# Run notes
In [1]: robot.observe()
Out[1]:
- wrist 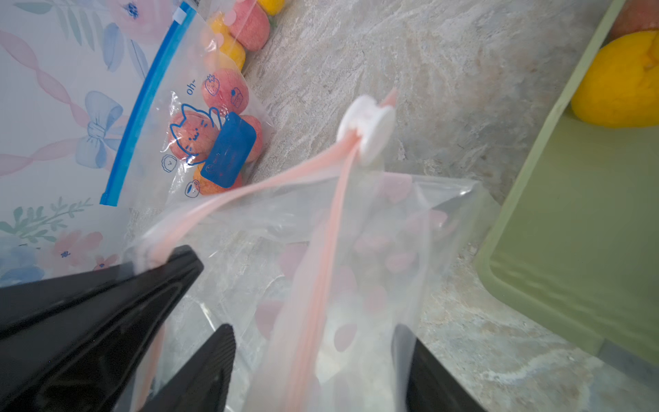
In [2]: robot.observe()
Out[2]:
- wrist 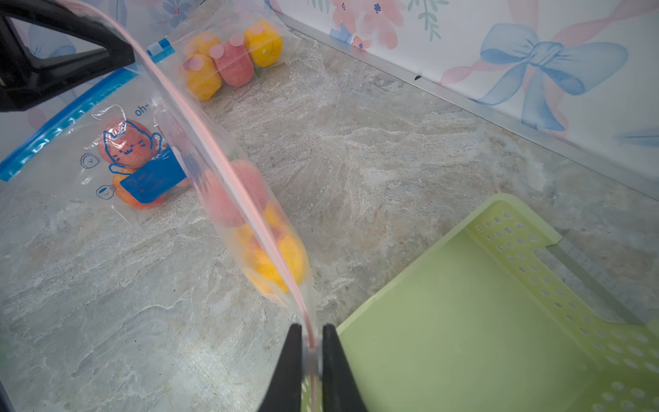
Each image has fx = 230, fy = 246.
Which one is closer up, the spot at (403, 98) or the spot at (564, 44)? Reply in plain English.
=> Closer: the spot at (564, 44)
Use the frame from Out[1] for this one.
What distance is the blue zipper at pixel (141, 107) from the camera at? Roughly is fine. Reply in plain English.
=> It's roughly 26 cm from the lens.
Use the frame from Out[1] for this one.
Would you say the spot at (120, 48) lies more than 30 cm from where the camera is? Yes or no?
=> yes
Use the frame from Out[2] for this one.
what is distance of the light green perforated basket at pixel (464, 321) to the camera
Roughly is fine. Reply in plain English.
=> The light green perforated basket at pixel (464, 321) sits about 28 cm away.
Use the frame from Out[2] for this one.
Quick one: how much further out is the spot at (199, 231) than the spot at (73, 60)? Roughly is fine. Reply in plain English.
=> The spot at (199, 231) is 19 cm farther back.
